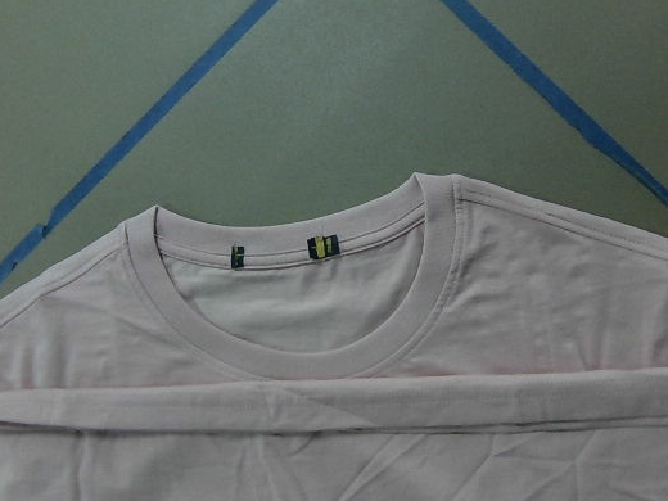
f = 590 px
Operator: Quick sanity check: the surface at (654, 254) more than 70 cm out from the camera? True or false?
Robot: False.
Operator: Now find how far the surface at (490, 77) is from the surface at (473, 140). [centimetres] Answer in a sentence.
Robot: They're about 3.5 cm apart.
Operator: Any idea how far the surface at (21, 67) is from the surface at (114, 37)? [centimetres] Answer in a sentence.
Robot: My estimate is 6.5 cm.
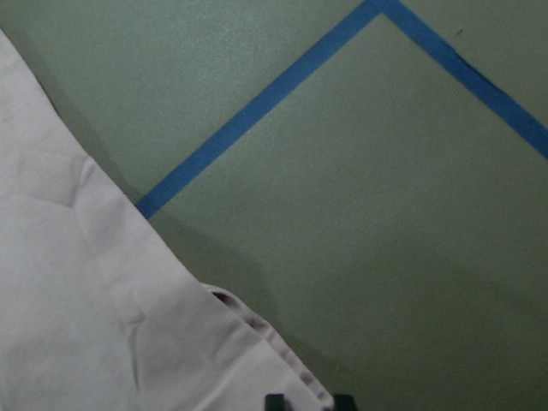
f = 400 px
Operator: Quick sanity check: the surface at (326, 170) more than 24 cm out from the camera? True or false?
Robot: False.
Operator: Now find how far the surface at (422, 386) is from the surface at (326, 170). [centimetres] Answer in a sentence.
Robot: They're about 9.8 cm apart.
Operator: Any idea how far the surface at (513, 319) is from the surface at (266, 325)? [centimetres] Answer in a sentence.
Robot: My estimate is 10.0 cm.
